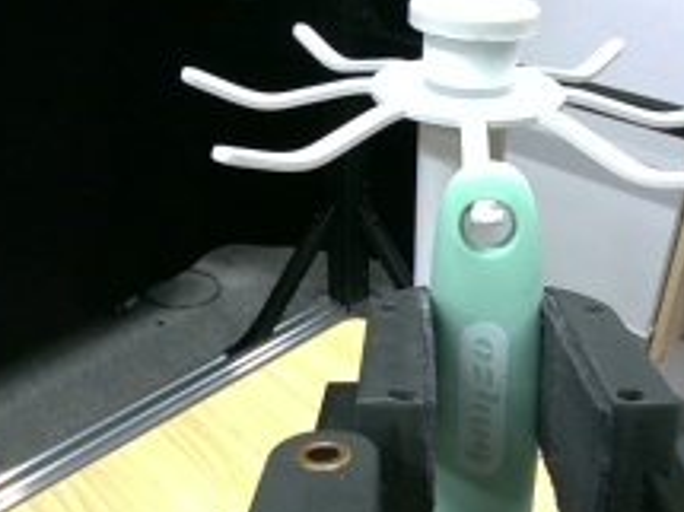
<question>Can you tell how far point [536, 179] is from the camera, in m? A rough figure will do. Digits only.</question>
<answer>1.64</answer>
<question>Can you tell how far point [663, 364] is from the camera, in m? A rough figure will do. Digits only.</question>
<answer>1.59</answer>
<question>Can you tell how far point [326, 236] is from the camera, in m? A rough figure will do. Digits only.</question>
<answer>1.72</answer>
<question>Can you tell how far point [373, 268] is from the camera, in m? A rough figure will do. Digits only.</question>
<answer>2.01</answer>
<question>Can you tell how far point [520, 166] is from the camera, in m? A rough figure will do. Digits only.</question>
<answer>1.66</answer>
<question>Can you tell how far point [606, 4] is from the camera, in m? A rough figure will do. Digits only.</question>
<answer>1.33</answer>
